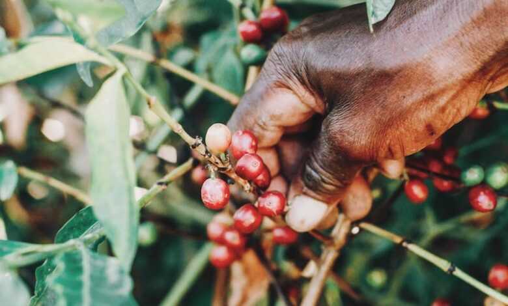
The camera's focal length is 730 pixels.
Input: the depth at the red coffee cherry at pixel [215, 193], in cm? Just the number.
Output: 34.2
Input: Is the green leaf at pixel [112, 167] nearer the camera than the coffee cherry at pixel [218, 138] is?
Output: Yes.
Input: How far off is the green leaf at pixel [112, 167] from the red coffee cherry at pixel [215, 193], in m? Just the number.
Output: 0.075
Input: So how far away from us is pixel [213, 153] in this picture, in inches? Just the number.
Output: 12.9
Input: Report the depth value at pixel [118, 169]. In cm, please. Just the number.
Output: 27.7
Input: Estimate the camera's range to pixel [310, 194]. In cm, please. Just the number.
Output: 39.1
